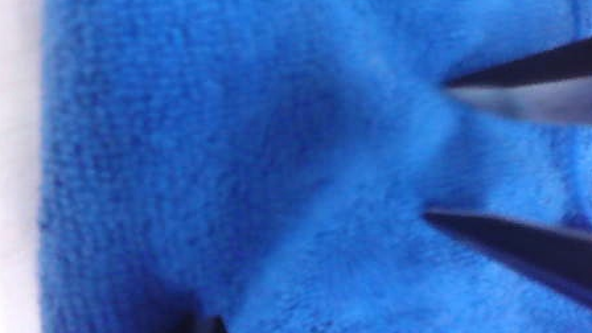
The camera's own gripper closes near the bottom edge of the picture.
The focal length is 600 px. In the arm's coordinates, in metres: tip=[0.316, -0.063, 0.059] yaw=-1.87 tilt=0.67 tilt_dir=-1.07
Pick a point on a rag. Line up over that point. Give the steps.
Rag: at (263, 31)
Where the gripper would land: (186, 307)
Error right in the image ≈ 0.014 m
Error up in the image ≈ 0.047 m
Image right, in the arm's axes = (cos(yaw), sin(yaw)) = (cos(-1.87), sin(-1.87)) = (-0.295, -0.956)
Image up, in the arm's axes = (-sin(yaw), cos(yaw)) = (0.956, -0.295)
Move = error right × image right + error up × image up = 0.014 × (-0.295, -0.956) + 0.047 × (0.956, -0.295) = (0.041, -0.027) m
Goal = tip + move = (0.316, -0.063) + (0.041, -0.027) = (0.357, -0.090) m
Distance to move = √(0.041² + (-0.027)²) = 0.049 m
Lined up to begin with (within 0.02 m)? 0.049 ≥ 0.02, so no
